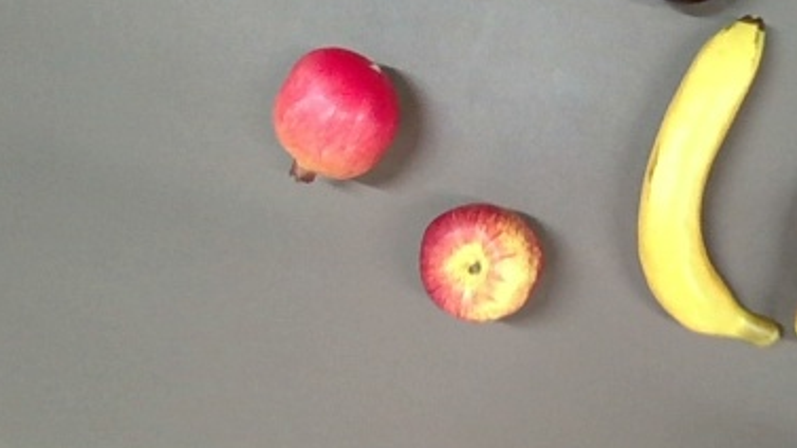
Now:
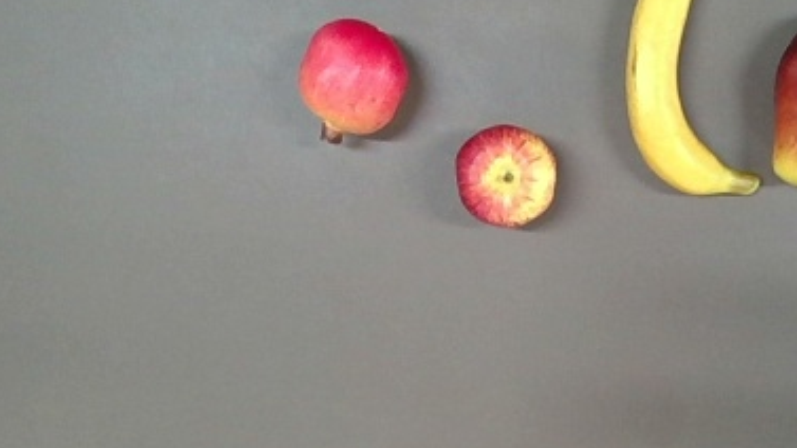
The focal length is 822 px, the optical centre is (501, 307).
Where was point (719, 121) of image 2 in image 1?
[749, 252]
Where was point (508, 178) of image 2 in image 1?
[474, 269]
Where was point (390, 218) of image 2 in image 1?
[358, 271]
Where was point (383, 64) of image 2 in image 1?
[363, 109]
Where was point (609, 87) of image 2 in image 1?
[629, 182]
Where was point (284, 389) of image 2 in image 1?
[218, 422]
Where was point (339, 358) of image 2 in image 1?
[279, 405]
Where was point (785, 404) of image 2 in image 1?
out of view
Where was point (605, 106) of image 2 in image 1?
[619, 203]
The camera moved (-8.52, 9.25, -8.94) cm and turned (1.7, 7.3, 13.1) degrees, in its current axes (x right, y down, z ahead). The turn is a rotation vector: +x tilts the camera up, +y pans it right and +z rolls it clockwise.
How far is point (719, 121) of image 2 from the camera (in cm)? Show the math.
Match in image 1: (749, 252)
Lens distortion: small
Without the rotation = (749, 252) rotated by (-1.7, -7.3, -13.1) degrees = (623, 236)
Shift in y = 236 - 121 = 115 px
Pixels from centre = 236 - 307 = -71 px
Depth = (focal length * move down - pixels from centre * move ahead) / shift = (822 * 9.25 - (-71) * (-8.94)) / 115 = (7603.5 - 634.74) / 115 = 6968.76 / 115 = 60.6 cm
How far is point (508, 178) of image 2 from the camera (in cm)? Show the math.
Match in image 1: (474, 269)
Lens distortion: small
Without the rotation = (474, 269) rotated by (-1.7, -7.3, -13.1) degrees = (364, 312)
Shift in x = 364 - 508 = -144 px
Pixels from centre = 364 - 501 = -137 px
Depth = (focal length * move right - pixels from centre * move ahead) / shift = (822 * (-8.52) - (-137) * (-8.94)) / (-144) = (-7003.44 - 1224.78) / (-144) = -8228.22 / (-144) = 57.1 cm
